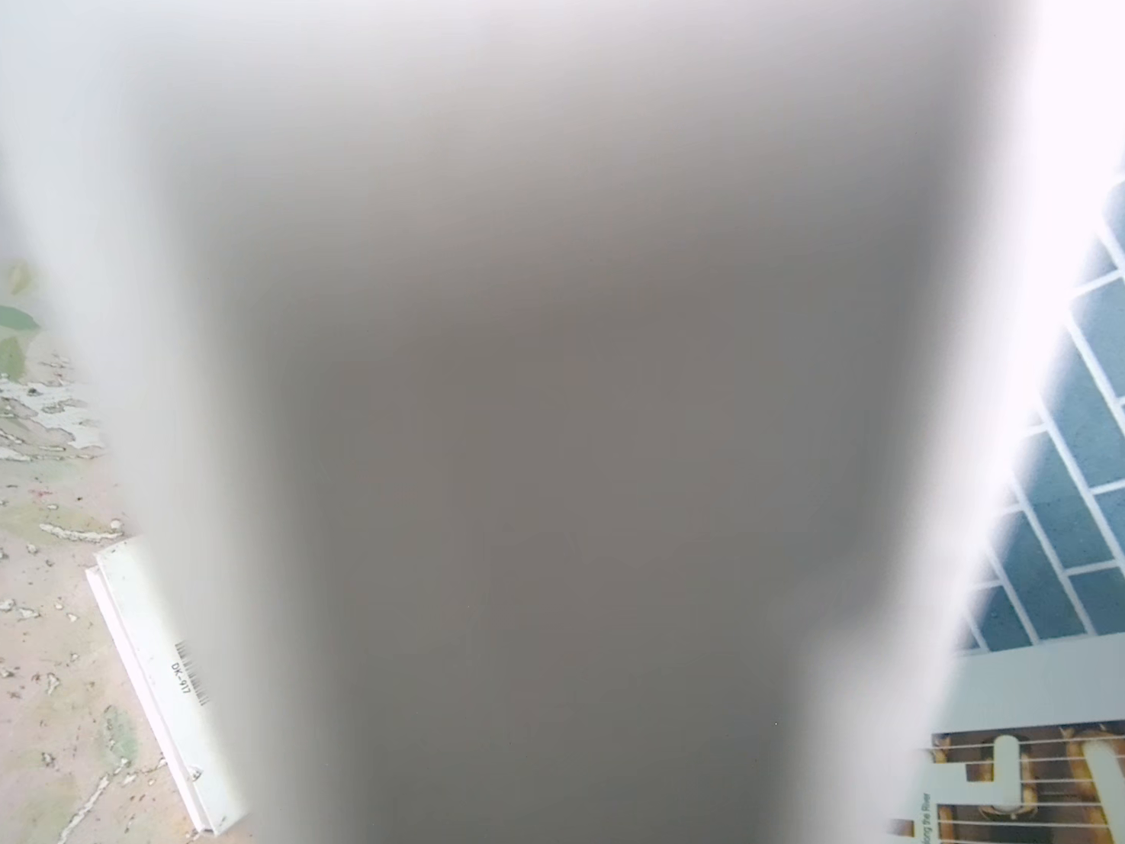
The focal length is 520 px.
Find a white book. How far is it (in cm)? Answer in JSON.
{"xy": [155, 652], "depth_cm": 30.5}
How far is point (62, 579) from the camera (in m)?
0.320
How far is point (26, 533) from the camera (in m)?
0.316
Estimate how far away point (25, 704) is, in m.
0.290
